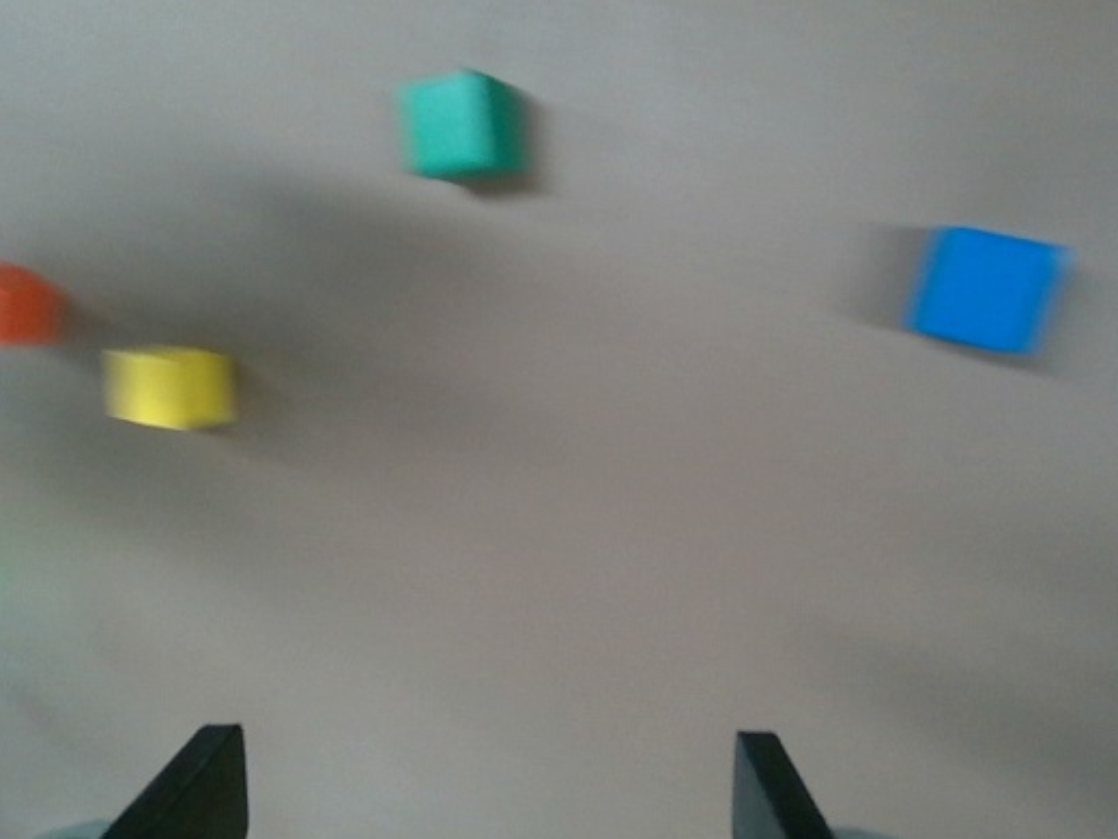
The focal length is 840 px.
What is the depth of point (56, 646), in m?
0.773
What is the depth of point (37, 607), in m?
0.772
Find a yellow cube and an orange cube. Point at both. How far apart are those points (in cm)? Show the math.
Yellow cube: pixel (173, 384), depth ~ 58.2 cm
Orange cube: pixel (1, 302), depth ~ 63.4 cm
Difference in the image plane ~ 17.1 cm
Depth difference = 63.4 - 58.2 = 5.2 cm
Distance = sqrt(difference in the image plane**2 + depth difference**2) = sqrt(17.1**2 + 5.2**2) = 17.9 cm
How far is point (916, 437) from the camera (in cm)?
44.3
